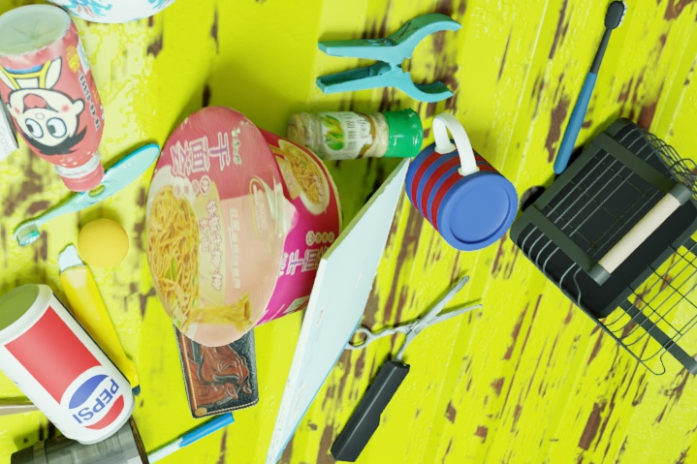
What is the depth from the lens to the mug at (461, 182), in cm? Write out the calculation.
Opposite edges: (422, 149), (499, 239)
Physical size across the view ≈ 10.4 cm
Size in the image = sqrt((499 - 422)^2 + (239 - 149)^2) = 118 px
Focal length ≈ 890 px
Distance from the camera = focal length * physical size / size in the image = 890 * 10.4 / 118 = 78.4 cm
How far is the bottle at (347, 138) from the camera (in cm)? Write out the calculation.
Opposite edges: (287, 137), (423, 132)
Physical size across the view ≈ 11.3 cm
Size in the image = sqrt((423 - 287)^2 + (137 - 132)^2) = 136 px
Distance from the camera = focal length * physical size / size in the image = 890 * 11.3 / 136 = 73.9 cm
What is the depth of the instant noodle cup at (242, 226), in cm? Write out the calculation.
Opposite edges: (221, 106), (221, 346)
Physical size across the view ≈ 18.5 cm
Size in the image = 346 - 106 = 240 px
Distance from the camera = focal length * physical size / size in the image = 890 * 18.5 / 240 = 68.6 cm
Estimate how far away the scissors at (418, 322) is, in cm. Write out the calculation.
Opposite edges: (346, 344), (462, 288)
Physical size across the view ≈ 13.0 cm
Size in the image = sqrt((462 - 346)^2 + (344 - 288)^2) = 129 px
Distance from the camera = focal length * physical size / size in the image = 890 * 13.0 / 129 = 89.7 cm
